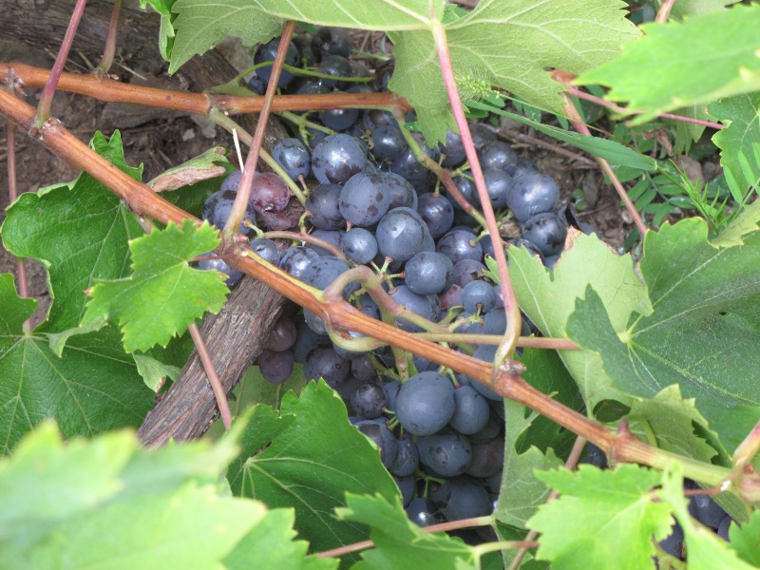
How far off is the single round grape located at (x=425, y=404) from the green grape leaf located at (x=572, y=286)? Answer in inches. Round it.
about 2 in
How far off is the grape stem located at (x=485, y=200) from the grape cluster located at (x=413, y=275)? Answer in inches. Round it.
about 2 in
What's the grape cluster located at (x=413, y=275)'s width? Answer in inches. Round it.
about 4 in
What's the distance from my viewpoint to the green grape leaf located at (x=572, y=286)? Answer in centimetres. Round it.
about 28 cm
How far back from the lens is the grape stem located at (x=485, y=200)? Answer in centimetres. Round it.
about 27 cm
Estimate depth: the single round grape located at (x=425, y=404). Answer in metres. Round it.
about 0.29 m
